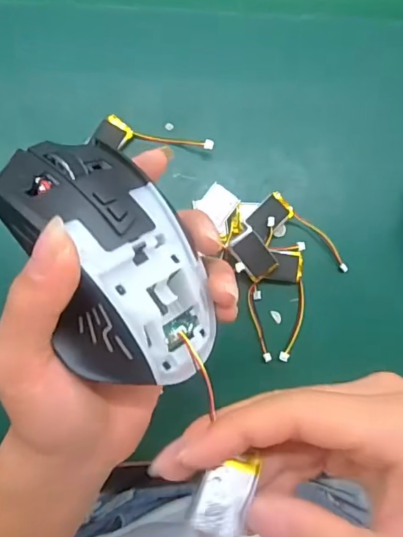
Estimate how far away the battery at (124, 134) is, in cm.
32.7
